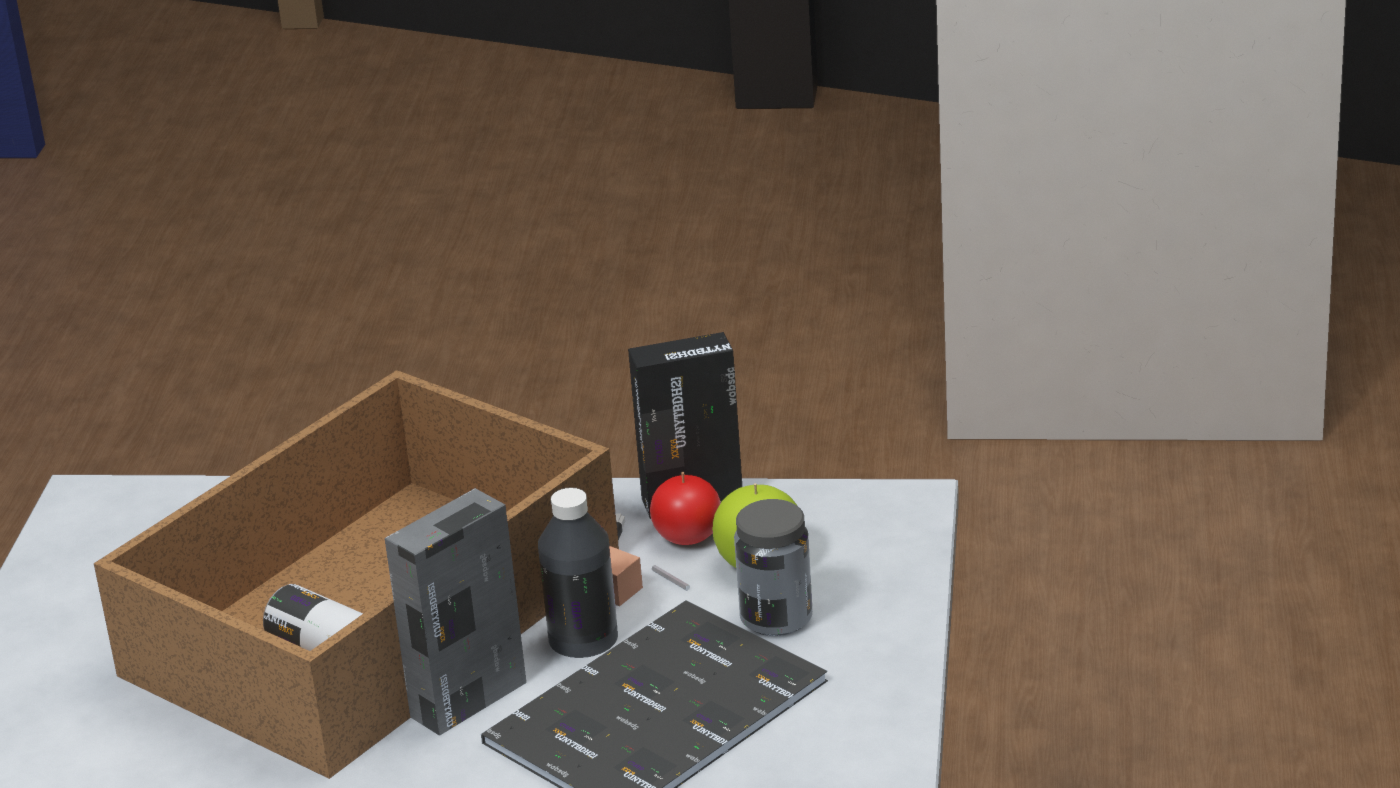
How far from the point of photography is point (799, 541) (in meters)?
2.51

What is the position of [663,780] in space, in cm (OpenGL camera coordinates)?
(-3.0, -31.3, -237.3)

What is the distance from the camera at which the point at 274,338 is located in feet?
15.29

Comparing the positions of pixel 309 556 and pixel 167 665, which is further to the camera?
pixel 309 556

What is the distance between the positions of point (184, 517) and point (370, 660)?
254mm

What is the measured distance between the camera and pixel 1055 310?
413.6 centimetres

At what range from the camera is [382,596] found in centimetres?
263.8

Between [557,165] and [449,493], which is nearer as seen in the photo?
[449,493]

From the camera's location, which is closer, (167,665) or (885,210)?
(167,665)

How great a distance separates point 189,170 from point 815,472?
1.54m

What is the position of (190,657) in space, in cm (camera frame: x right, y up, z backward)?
(-43.0, -22.2, -247.2)

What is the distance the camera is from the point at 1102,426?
4.23m

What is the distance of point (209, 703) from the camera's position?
248.6 centimetres

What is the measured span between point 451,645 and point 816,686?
0.31 metres

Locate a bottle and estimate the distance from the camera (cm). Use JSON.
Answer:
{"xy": [577, 579], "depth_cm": 250.1}

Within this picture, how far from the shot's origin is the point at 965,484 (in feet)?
13.67

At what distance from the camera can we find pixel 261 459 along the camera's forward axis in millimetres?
2630

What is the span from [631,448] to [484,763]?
189.8cm
